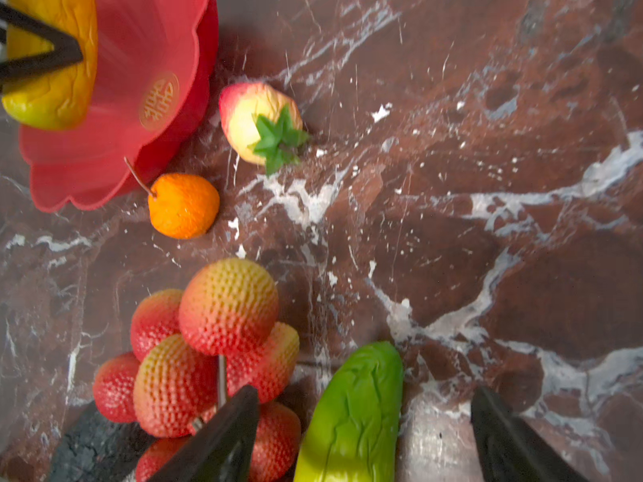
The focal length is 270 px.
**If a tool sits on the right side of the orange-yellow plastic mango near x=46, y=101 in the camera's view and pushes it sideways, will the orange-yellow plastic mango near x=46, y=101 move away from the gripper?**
Yes.

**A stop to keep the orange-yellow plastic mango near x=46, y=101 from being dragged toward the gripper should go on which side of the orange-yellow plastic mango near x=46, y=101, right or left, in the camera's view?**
Right.

